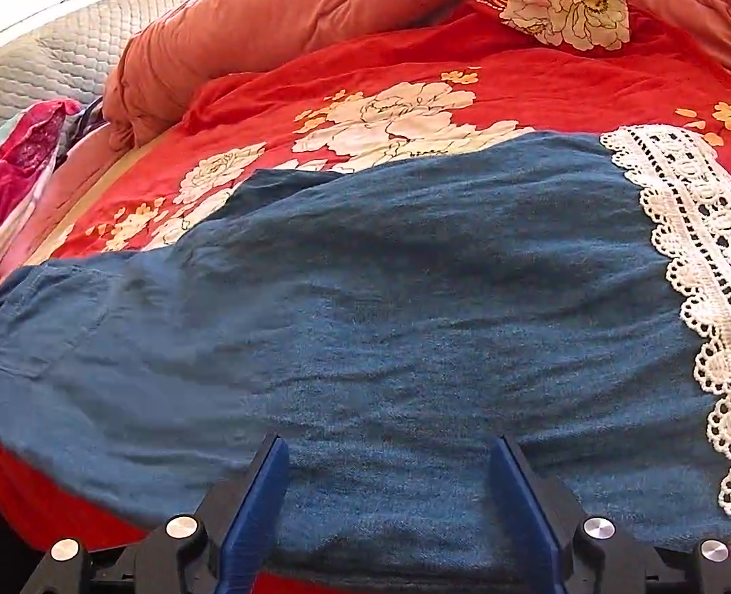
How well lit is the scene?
Brightly lit, with a washed-out upper-left corner.
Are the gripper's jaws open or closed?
The gripper's jaws are open.
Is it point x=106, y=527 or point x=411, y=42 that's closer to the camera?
point x=106, y=527
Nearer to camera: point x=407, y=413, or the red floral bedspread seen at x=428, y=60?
point x=407, y=413
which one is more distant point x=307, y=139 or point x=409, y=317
point x=307, y=139
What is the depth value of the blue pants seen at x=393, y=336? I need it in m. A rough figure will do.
0.15
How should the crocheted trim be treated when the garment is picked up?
Gently, without snagging its holes.
